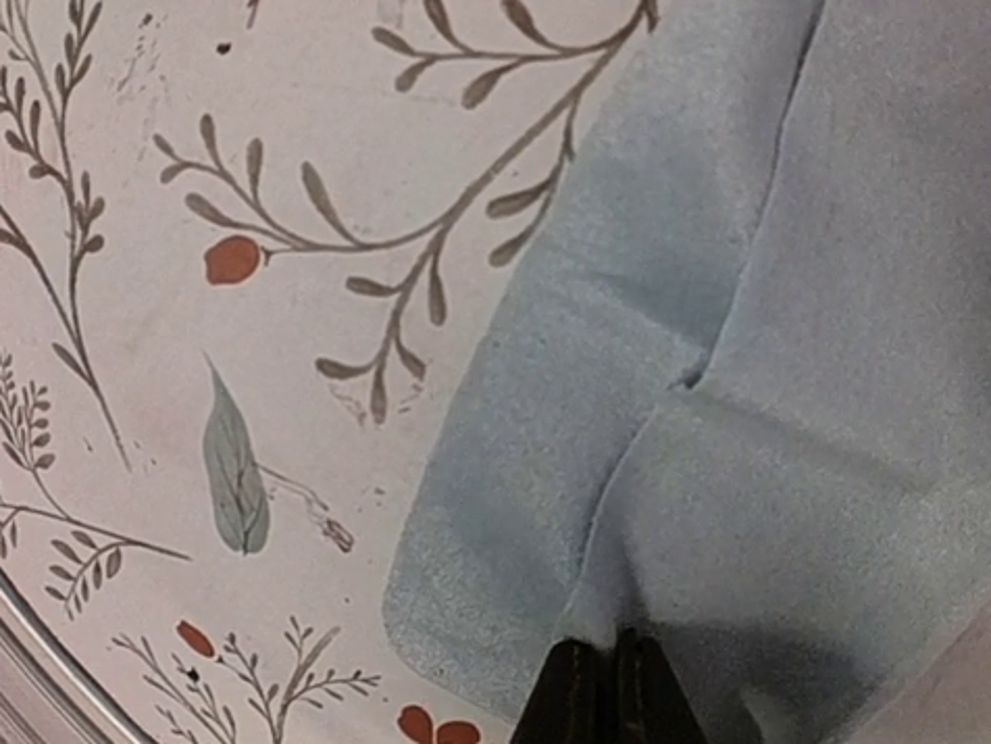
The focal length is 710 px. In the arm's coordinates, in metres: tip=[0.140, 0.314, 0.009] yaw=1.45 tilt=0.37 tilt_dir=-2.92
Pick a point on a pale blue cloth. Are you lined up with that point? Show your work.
Pale blue cloth: at (852, 282)
Where the gripper would land: (605, 660)
Offset right in the picture ≈ 0.033 m
Offset up in the picture ≈ 0.054 m
Picture right, in the arm's axes = (cos(yaw), sin(yaw)) = (cos(1.45), sin(1.45)) = (0.121, 0.993)
Picture up, in the arm's axes = (-sin(yaw), cos(yaw)) = (-0.993, 0.121)
Move = offset right × picture right + offset up × picture up = 0.033 × (0.121, 0.993) + 0.054 × (-0.993, 0.121) = (-0.050, 0.039) m
Target = tip + move = (0.140, 0.314) + (-0.050, 0.039) = (0.090, 0.353) m
Distance to move = √((-0.050)² + 0.039²) = 0.063 m
Lined up (within 0.02 m)? 0.063 ≥ 0.02, so no
